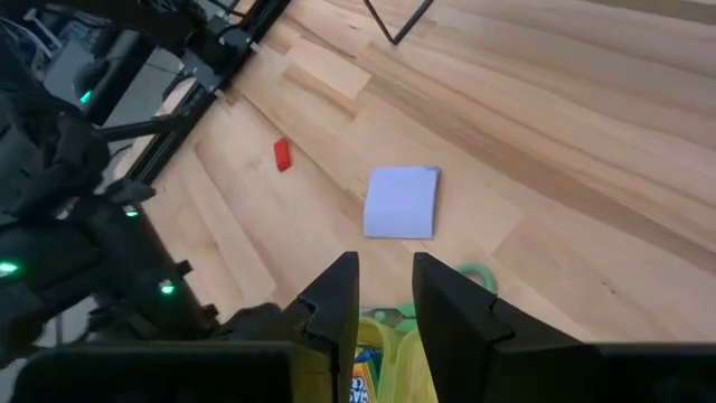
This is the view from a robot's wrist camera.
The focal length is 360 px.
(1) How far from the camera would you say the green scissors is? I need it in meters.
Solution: about 0.331 m
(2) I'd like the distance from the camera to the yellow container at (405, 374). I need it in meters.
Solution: about 0.296 m
